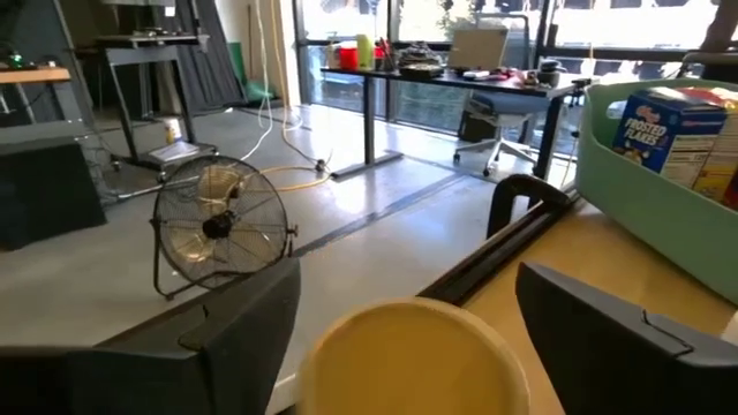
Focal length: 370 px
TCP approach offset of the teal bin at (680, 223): 0.197 m
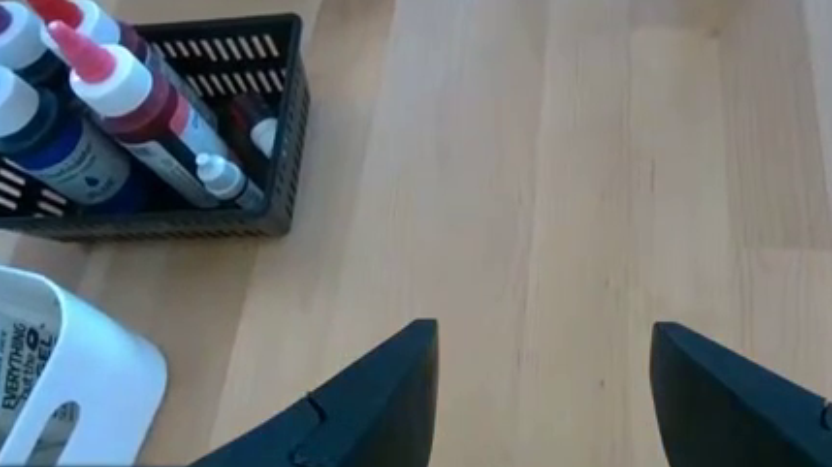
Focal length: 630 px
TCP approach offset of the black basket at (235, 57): 0.247 m
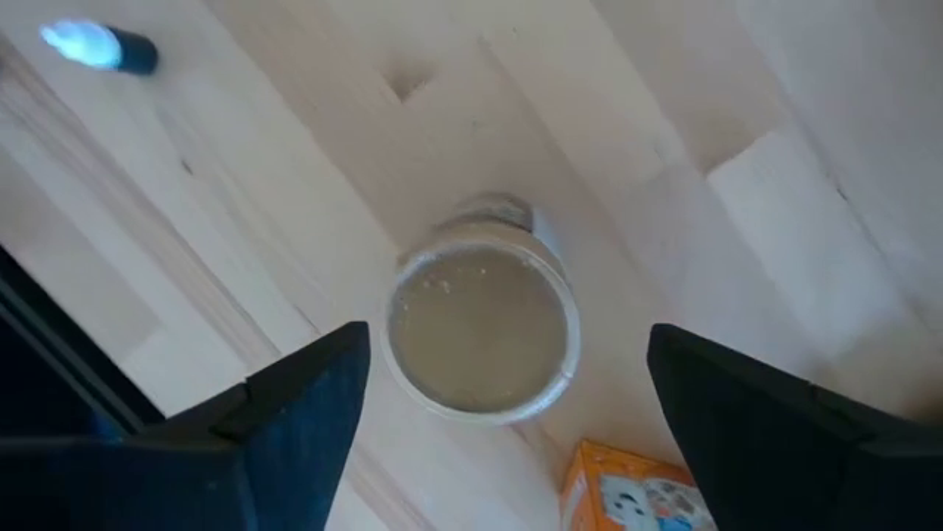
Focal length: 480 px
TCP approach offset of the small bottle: 0.130 m
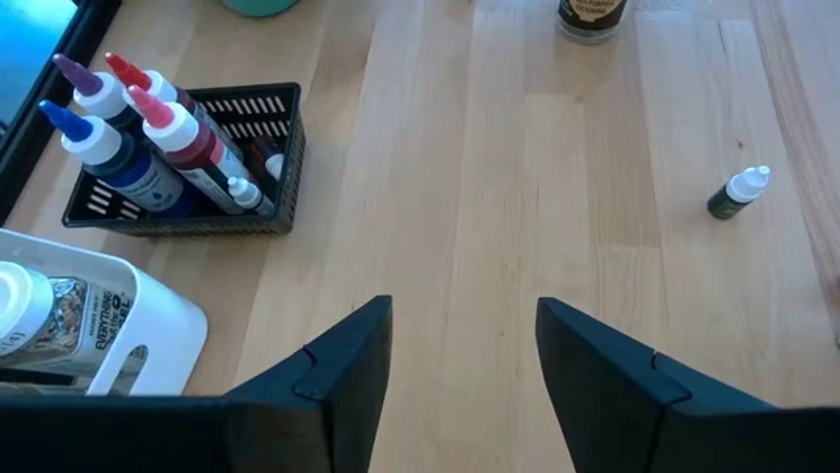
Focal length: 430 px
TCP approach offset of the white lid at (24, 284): 0.079 m
